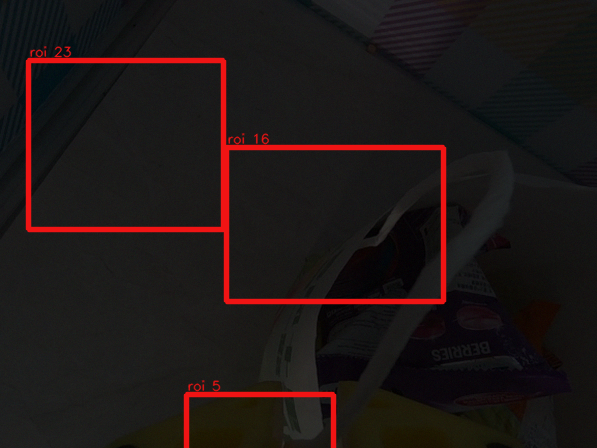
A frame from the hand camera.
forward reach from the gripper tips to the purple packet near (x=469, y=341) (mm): 67
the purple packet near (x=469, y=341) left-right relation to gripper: right
